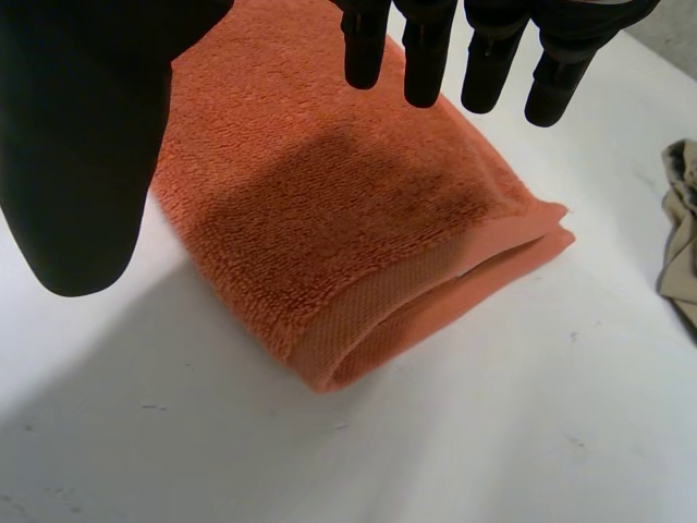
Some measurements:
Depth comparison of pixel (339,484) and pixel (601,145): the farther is pixel (601,145).
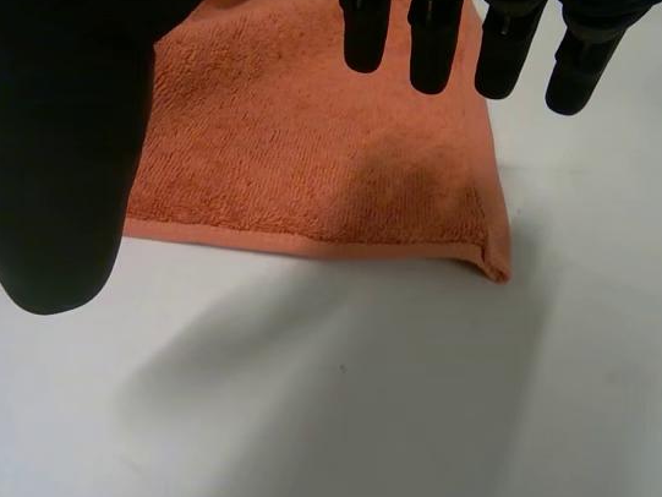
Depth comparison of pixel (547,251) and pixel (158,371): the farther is pixel (547,251).
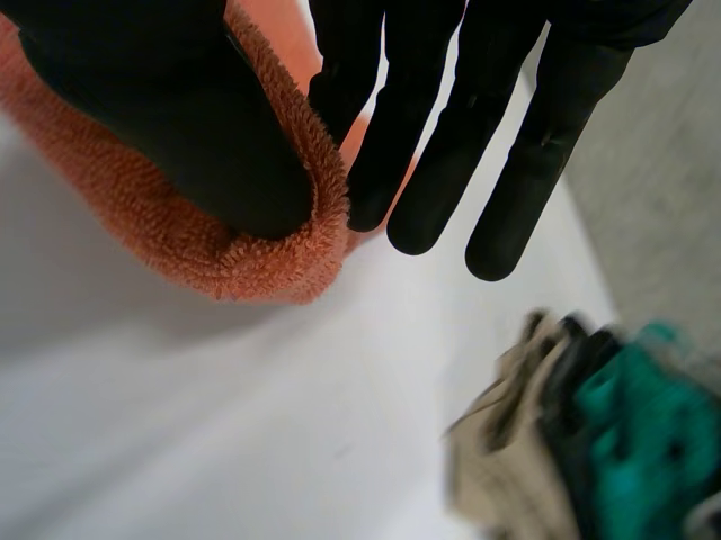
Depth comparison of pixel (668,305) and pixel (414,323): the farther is pixel (668,305).
